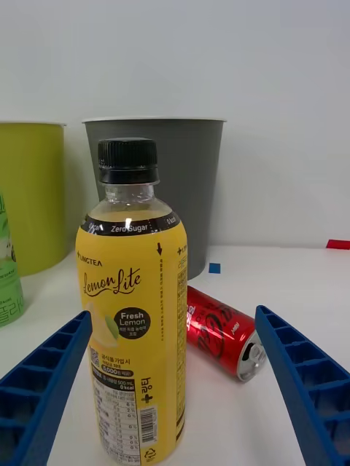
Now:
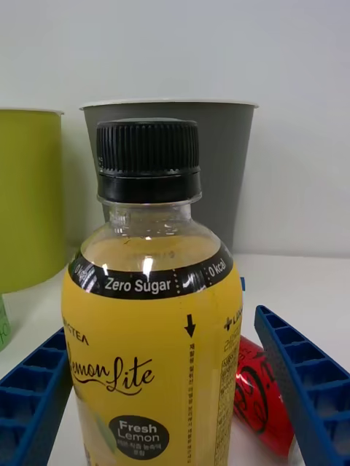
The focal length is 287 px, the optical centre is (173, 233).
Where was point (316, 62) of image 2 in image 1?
[276, 85]
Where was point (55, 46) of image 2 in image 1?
[59, 68]
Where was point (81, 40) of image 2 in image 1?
[81, 64]
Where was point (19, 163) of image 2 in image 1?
[31, 166]
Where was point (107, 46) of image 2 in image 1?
[103, 69]
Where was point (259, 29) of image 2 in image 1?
[230, 58]
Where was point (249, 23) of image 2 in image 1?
[221, 53]
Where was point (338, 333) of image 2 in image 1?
[291, 302]
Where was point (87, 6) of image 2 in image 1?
[87, 37]
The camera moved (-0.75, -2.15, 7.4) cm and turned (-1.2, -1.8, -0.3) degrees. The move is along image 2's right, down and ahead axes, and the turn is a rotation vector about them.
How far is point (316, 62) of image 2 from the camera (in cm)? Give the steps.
In image 1: (276, 85)
Lens distortion: small
With the camera's turn undone = (276, 85) rotated by (1.2, 1.8, 0.3) degrees = (288, 76)
Disparity in x = 288 - 316 = -28 px
Pixels from centre = 288 - 173 = 115 px
Depth = (focal length * move right - pixels from centre * move ahead) / disparity = (287 * (-0.75) - 115 * 7.4) / (-28) = (-215.25 - 851) / (-28) = -1066.25 / (-28) = 38.1 cm
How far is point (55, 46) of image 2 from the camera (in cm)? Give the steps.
In image 1: (59, 68)
Lens distortion: too large to triangulate
Estimated depth ~ 41.1 cm
